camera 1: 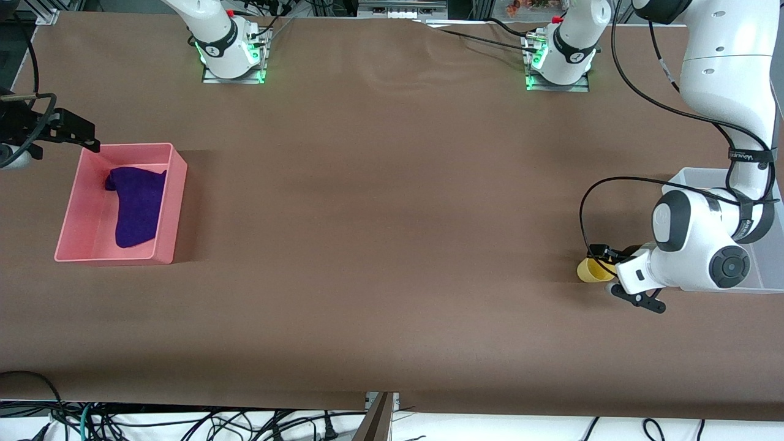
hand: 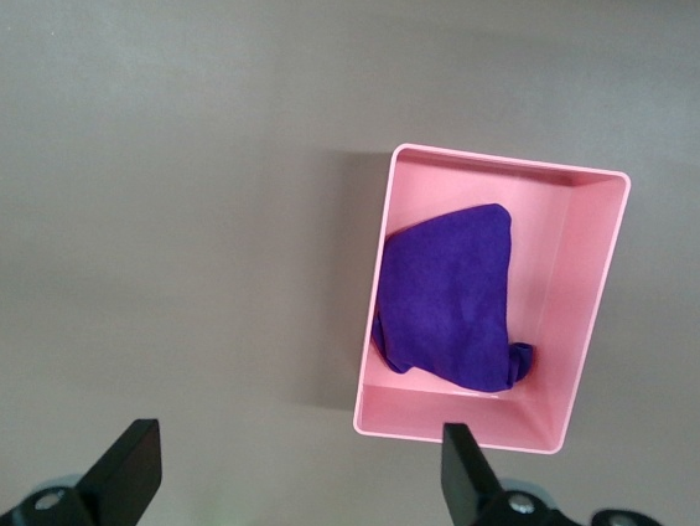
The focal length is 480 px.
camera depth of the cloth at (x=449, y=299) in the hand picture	58.1 cm
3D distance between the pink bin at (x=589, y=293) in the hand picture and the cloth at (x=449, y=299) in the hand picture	15.2 cm
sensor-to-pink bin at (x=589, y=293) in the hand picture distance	52.4 cm
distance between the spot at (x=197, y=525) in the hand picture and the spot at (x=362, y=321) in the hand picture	38.9 cm
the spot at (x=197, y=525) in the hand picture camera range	68.4 cm
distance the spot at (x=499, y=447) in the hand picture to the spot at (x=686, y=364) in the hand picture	29.9 cm
